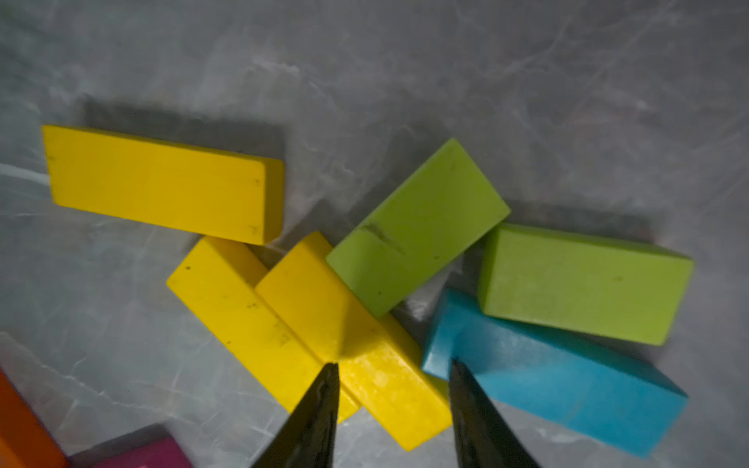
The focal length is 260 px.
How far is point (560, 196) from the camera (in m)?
0.096
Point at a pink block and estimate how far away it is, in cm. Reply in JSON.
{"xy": [162, 454], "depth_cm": 14.0}
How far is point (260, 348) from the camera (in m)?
0.111
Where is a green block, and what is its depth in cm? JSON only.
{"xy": [443, 208], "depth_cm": 9.0}
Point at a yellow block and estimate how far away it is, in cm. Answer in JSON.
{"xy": [212, 192], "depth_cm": 9.9}
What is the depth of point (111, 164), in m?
0.101
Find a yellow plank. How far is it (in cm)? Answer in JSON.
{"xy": [217, 275], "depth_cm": 10.7}
